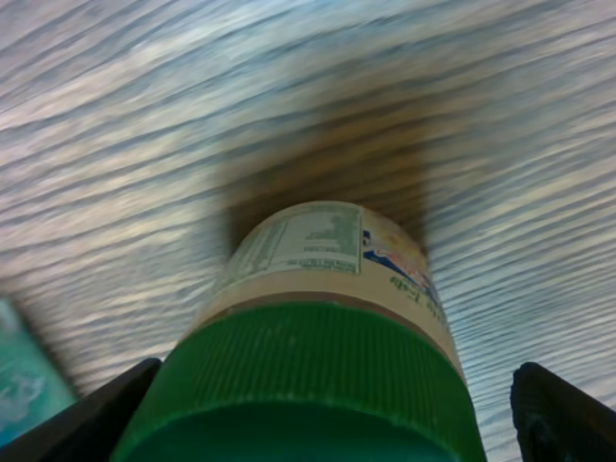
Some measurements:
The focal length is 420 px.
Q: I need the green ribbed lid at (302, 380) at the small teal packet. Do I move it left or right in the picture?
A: left
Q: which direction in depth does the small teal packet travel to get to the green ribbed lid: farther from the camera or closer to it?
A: closer
